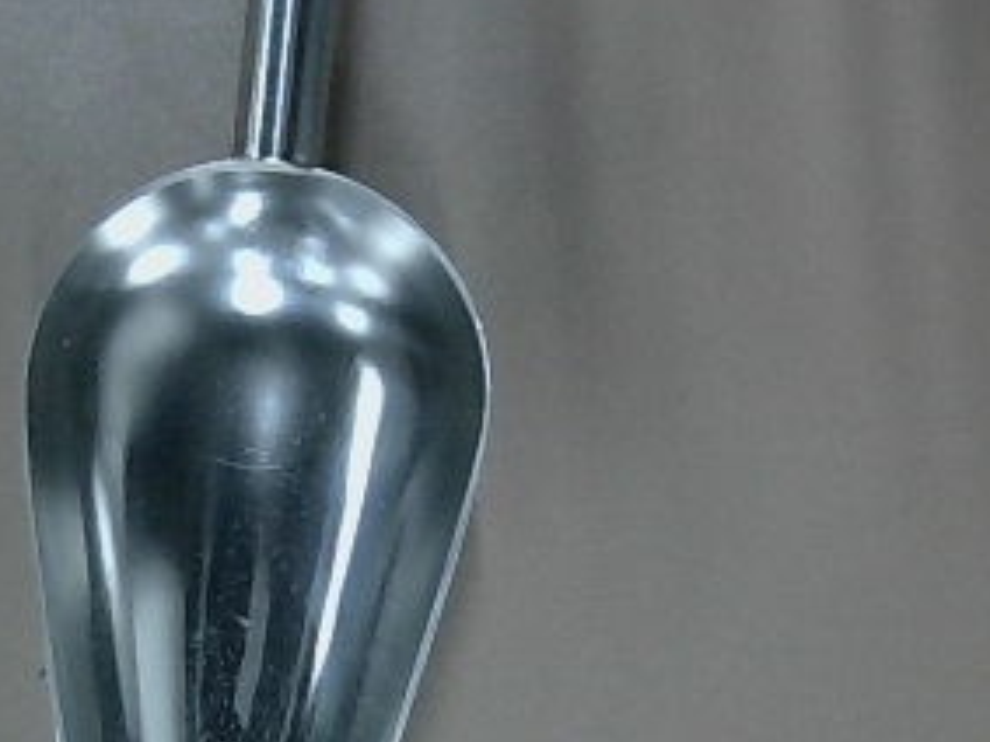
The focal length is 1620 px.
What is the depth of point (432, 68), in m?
0.379
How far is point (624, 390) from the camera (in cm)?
38.1
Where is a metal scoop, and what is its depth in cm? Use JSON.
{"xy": [257, 362], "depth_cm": 33.3}
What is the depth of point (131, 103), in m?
0.373
